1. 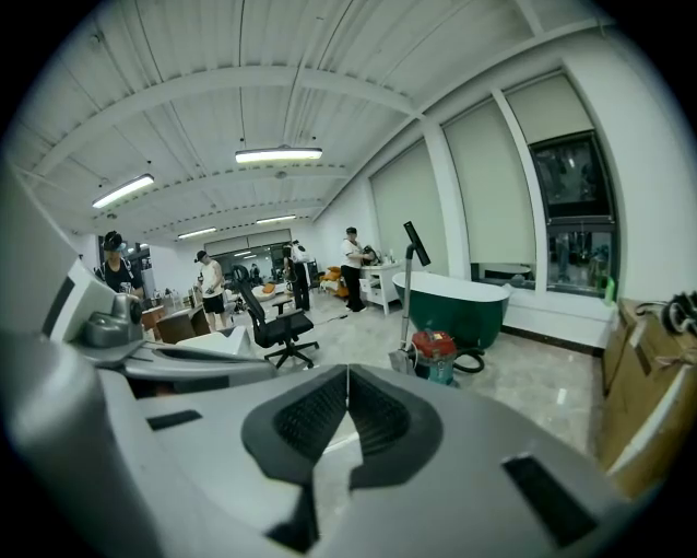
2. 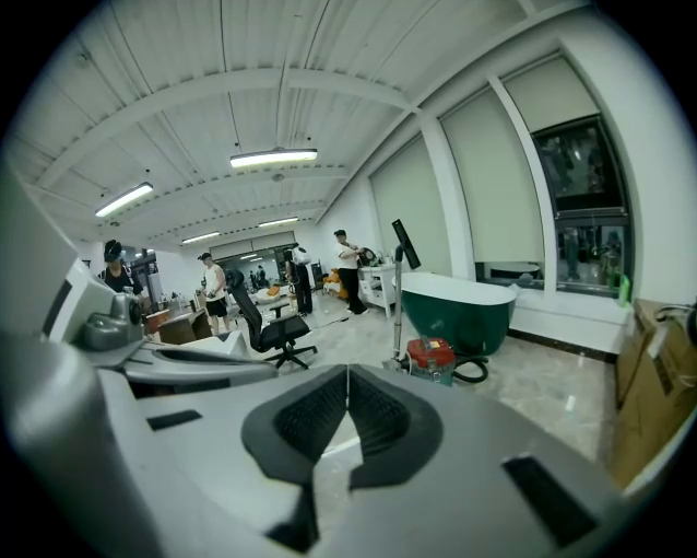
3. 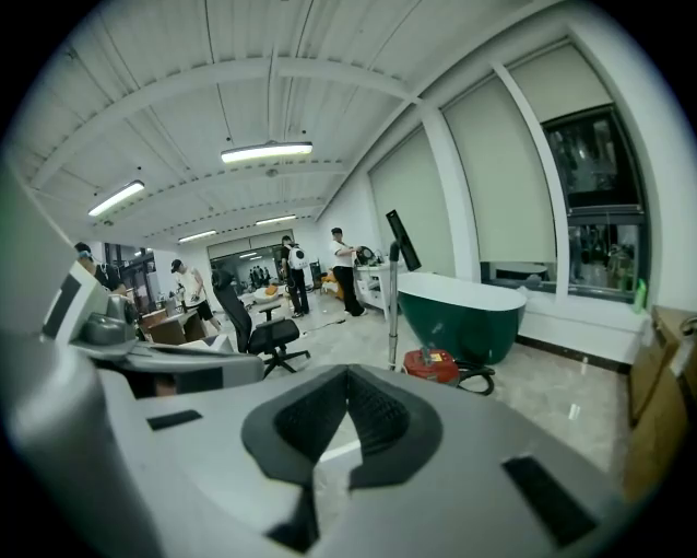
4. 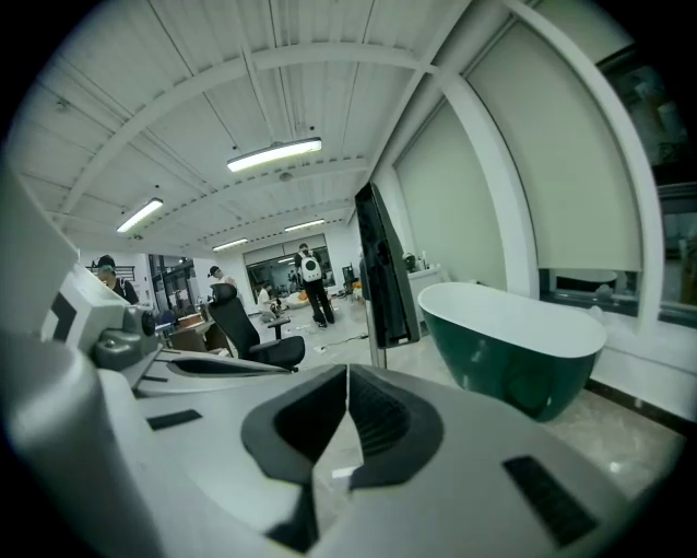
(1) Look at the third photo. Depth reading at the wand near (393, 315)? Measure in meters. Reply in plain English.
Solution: It's about 0.68 m away.
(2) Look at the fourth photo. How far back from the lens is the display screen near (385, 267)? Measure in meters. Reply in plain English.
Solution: That's 0.21 m.
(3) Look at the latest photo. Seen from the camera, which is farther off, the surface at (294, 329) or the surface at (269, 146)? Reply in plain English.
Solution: The surface at (294, 329) is further away.
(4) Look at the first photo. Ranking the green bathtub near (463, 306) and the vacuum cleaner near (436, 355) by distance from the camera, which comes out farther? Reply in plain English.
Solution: The green bathtub is further.
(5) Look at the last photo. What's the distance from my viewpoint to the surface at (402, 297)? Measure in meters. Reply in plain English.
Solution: Depth: 0.17 m.
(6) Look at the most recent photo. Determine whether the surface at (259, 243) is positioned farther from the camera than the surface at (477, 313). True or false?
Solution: True
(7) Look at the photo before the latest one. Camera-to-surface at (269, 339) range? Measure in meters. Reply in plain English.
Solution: 1.21 m, roughly.
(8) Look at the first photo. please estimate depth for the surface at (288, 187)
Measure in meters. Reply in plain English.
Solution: Its depth is about 3.47 m.
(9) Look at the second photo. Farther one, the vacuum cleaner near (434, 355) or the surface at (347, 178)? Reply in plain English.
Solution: It's the surface at (347, 178).
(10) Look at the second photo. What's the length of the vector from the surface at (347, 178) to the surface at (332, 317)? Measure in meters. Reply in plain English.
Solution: Close to 2.83 m.
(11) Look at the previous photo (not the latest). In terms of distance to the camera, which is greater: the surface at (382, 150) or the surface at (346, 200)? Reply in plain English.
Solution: The surface at (346, 200) lies farther out.
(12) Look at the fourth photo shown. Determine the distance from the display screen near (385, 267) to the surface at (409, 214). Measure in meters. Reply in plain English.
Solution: It comes to 2.63 m.
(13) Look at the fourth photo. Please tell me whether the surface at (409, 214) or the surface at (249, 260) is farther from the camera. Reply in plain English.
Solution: The surface at (249, 260) is more distant.
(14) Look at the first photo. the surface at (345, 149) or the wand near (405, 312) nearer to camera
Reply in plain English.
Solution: The closer one is the wand near (405, 312).
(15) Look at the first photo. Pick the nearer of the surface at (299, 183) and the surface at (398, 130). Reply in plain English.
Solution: The surface at (398, 130), it seems.
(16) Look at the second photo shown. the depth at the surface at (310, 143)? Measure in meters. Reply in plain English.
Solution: Roughly 2.09 m from the viewpoint.
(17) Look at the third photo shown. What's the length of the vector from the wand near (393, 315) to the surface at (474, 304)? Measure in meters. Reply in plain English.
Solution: Best guess: 1.17 m.
